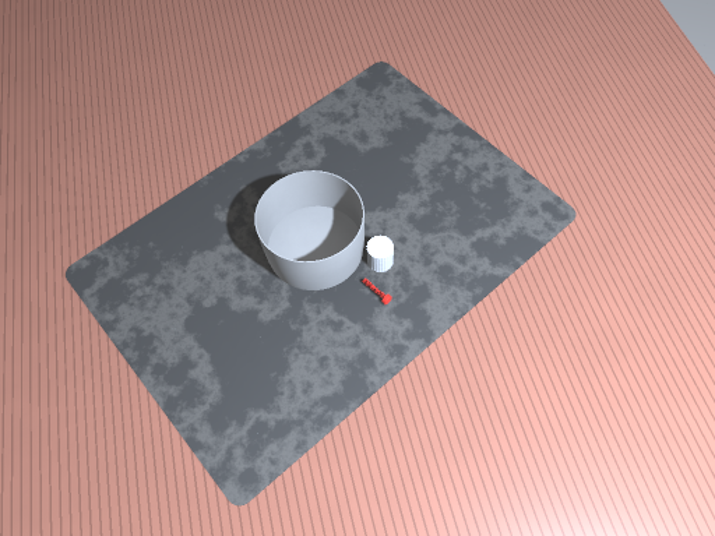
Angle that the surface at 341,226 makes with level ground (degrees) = 0 deg
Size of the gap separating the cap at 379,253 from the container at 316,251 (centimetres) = 0.5 cm
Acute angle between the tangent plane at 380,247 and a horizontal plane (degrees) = 0 deg
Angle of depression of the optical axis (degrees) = 61 deg
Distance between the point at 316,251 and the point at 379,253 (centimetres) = 7.8 cm
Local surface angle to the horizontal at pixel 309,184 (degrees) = 89 deg
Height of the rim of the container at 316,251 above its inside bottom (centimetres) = 6.4 cm
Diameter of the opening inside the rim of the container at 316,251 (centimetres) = 11.4 cm
